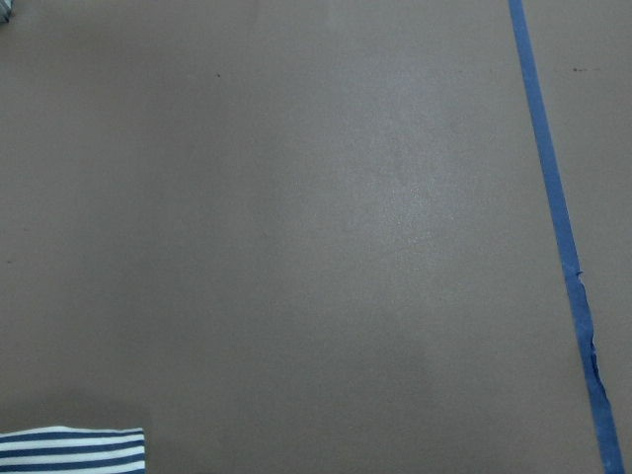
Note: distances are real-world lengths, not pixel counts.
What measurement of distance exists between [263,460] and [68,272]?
0.507 feet

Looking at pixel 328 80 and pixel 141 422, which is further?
pixel 328 80

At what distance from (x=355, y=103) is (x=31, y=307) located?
9.24 inches

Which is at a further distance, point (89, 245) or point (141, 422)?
point (89, 245)

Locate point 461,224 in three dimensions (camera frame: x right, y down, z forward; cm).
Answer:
(8.6, -0.7, 27.4)

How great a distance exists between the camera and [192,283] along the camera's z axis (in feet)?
0.863

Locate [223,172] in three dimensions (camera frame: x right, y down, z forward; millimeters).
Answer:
(-60, -40, 291)

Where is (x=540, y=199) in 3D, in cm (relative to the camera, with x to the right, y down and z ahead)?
(13.6, -2.2, 27.9)

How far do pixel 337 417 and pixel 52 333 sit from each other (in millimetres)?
163

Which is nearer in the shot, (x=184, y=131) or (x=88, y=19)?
(x=184, y=131)

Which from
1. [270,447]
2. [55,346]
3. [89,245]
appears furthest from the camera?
[89,245]

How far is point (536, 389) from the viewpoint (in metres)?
0.237

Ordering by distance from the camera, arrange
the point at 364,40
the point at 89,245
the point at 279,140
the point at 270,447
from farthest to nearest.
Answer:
the point at 364,40 > the point at 279,140 > the point at 89,245 > the point at 270,447

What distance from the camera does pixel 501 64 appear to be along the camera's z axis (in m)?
0.319

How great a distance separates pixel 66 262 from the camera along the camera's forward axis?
0.269m

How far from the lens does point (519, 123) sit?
300 mm

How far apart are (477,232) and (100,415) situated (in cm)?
23.1

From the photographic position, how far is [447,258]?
0.266m

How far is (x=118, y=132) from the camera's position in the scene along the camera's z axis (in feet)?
0.996

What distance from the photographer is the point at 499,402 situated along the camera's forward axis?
0.235 m

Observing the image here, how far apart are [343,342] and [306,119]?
0.148 metres

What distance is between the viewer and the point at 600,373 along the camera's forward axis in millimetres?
239

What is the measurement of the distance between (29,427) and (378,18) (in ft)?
1.118
